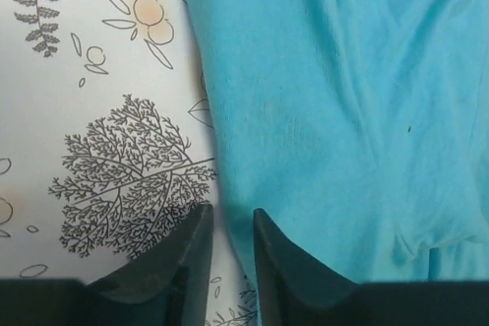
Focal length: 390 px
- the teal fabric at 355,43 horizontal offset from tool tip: Right: 0.057 meters.
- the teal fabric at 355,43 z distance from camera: 0.175 meters.
